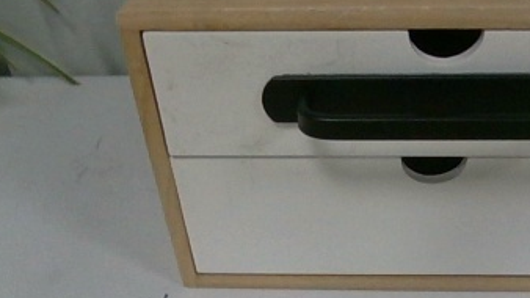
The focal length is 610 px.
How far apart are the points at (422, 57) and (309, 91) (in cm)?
6.4
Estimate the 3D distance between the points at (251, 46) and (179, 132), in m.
0.071
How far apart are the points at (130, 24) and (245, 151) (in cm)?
9.6
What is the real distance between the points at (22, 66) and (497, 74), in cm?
56.8
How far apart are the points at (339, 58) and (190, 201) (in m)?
0.139
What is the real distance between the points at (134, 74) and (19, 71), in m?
0.430
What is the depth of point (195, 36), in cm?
32.4
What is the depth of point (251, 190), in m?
0.382
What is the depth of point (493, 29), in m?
0.319
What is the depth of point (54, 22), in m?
0.667
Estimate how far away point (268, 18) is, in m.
0.321
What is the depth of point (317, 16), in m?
0.318
